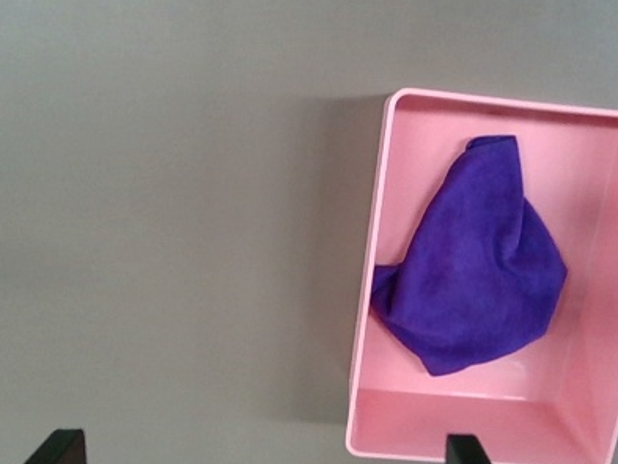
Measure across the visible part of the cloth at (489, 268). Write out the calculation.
True span ~ 16.0 cm
Endpoints: (422, 218), (553, 316)
Span in the image = sqrt((553 - 422)**2 + (316 - 218)**2) = 164 px
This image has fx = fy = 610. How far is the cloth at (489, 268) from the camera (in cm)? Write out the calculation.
Depth = focal length * true span / span in the image = 610 * 16.0 / 164 = 59.5 cm
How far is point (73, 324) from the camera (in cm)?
61.0
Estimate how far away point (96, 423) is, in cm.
64.1
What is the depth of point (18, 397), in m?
0.633
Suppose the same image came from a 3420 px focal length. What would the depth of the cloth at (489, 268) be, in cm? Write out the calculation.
Depth = focal length * true span / span in the image = 3420 * 16.0 / 164 = 333.7 cm
